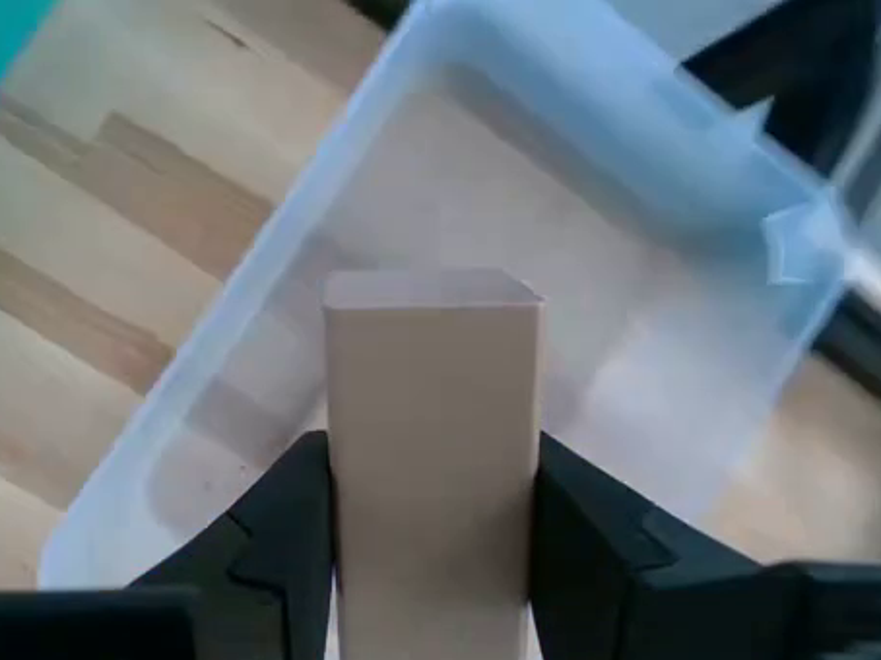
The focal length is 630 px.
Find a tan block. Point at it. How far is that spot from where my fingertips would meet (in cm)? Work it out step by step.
Where the fingertips would meet: at (421, 457), depth: about 10.9 cm
Tan block: at (429, 418), depth: about 8.6 cm
Forward = object depth - fingertip depth = 8.6 - 10.9 = -2.3 cm
Right of the fingertips: about -0.1 cm
Down from the fingertips: about -0.9 cm
Distance = sqrt(forward^2 + right^2 + down^2) = sqrt((-2.3)^2 + (-0.1)^2 + (-0.9)^2) = 2.5 cm
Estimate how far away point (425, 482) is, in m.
0.089
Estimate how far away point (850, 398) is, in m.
0.242
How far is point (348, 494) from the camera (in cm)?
9.0
